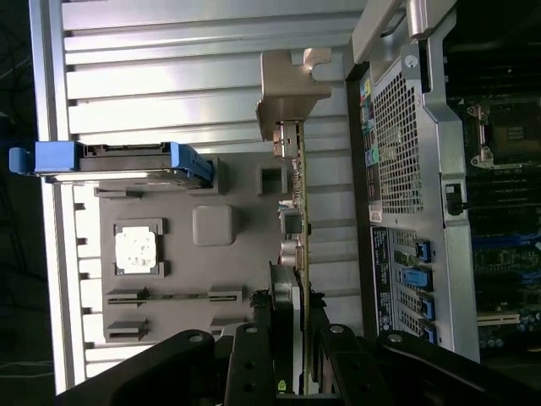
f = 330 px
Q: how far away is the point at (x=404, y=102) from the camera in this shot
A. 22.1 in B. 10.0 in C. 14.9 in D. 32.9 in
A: B
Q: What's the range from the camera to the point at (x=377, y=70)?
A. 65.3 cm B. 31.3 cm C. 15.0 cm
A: B
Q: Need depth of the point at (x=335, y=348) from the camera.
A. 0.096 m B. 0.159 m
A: A
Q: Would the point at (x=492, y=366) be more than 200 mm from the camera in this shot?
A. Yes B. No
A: A
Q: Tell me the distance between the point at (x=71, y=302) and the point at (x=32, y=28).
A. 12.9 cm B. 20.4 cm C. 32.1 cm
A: C
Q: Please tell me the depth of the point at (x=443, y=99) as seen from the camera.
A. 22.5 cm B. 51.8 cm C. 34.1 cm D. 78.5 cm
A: A
